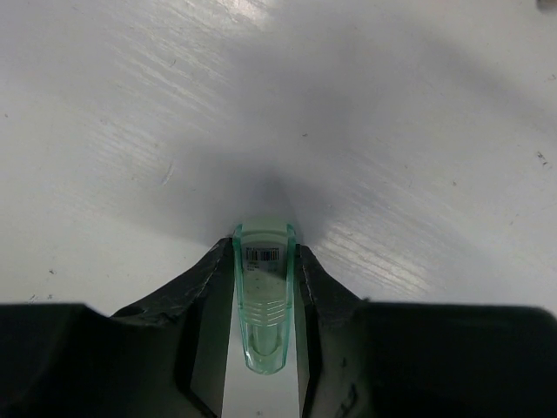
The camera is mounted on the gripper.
The z-distance from the camera to the point at (57, 32) is 4.5 inches.
The z-distance from the camera to the point at (436, 156) is 5.2 inches.
The z-distance from the camera to the point at (211, 130) is 5.1 inches.
